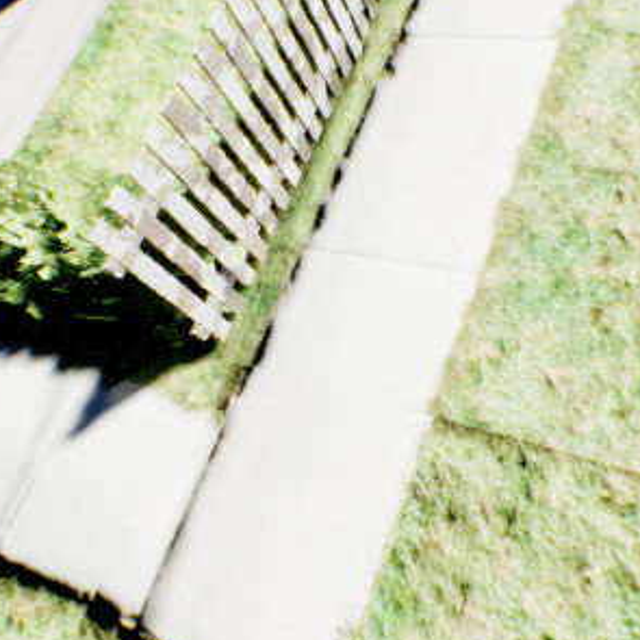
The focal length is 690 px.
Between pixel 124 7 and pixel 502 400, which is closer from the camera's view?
pixel 502 400

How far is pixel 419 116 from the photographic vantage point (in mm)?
4546

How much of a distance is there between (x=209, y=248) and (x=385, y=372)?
4.16 ft

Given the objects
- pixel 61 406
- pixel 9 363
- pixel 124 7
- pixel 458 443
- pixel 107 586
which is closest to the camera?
pixel 458 443

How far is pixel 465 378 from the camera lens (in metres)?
3.62

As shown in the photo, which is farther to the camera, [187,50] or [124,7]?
[124,7]

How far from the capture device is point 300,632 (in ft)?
11.2

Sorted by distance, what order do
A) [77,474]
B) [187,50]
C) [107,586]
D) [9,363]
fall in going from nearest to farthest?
[107,586], [77,474], [9,363], [187,50]

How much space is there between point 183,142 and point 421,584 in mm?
2600

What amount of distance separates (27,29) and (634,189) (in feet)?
20.7

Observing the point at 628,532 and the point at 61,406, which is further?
the point at 61,406

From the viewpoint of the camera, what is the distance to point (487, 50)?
455 cm

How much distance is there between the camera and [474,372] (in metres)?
3.62

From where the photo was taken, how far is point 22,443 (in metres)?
4.70

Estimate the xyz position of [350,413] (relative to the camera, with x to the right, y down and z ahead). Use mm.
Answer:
(186, 510, 3823)

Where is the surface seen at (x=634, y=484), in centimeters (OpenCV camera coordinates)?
(145, 75, 306)

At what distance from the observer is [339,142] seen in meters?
4.72

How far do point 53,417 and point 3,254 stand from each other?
122 cm

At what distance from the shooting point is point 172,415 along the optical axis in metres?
4.31

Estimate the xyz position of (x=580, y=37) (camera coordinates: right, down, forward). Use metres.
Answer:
(1.68, -1.81, 4.27)

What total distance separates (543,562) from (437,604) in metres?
0.53

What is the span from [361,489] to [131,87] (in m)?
4.26

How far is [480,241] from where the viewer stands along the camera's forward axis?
155 inches
